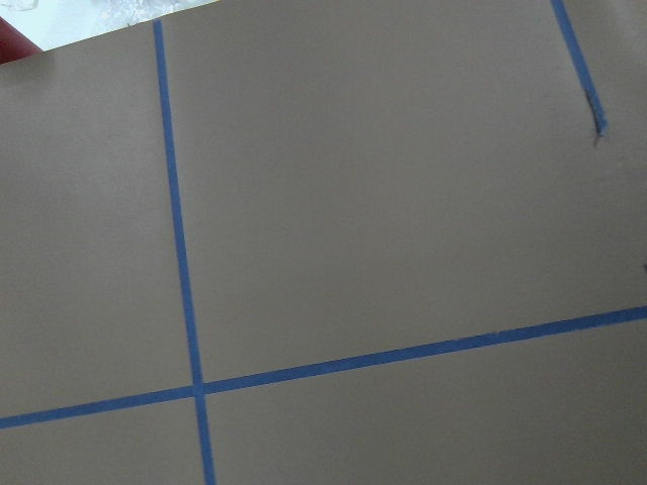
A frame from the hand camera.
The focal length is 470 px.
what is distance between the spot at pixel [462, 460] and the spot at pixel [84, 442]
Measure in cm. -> 34.0 centimeters
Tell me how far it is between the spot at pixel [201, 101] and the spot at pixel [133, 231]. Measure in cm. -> 15.1 centimeters
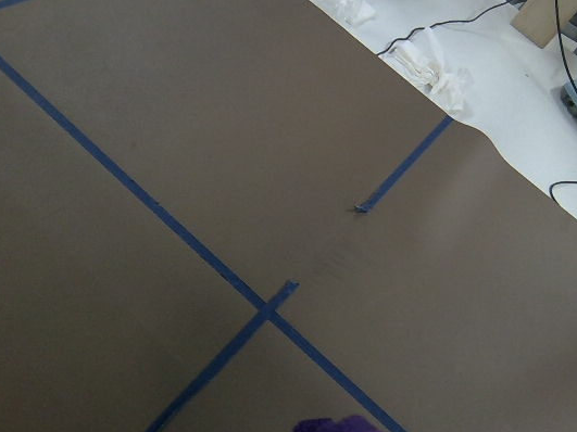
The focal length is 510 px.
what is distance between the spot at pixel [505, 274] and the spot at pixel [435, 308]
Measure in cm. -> 10.4 centimeters
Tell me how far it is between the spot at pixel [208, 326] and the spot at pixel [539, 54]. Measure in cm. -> 96.9 centimeters
